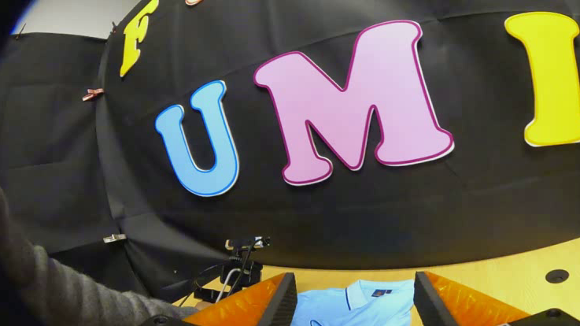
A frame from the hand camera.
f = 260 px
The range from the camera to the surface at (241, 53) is 537 mm.
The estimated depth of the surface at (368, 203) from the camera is 493 mm.
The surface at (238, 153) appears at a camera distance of 599 mm.
